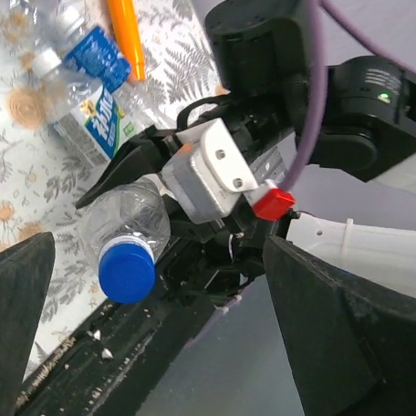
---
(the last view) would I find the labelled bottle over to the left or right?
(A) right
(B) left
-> B
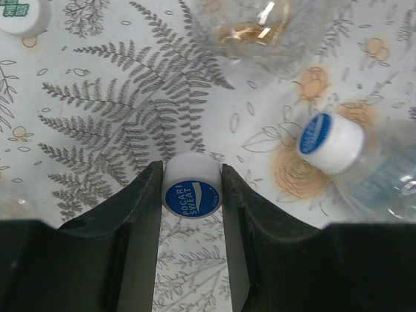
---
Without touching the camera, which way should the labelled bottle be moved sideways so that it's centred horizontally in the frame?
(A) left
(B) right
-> A
